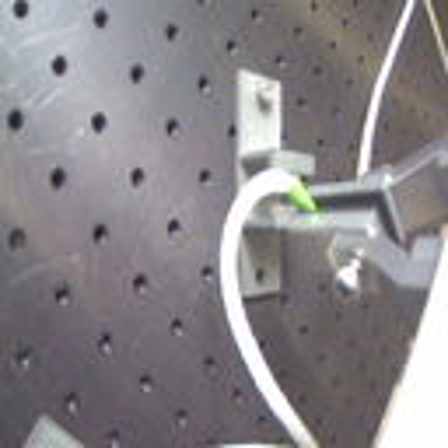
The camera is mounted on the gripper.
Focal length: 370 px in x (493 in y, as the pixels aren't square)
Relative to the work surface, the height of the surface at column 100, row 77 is zero centimetres.
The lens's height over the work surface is fifteen centimetres.
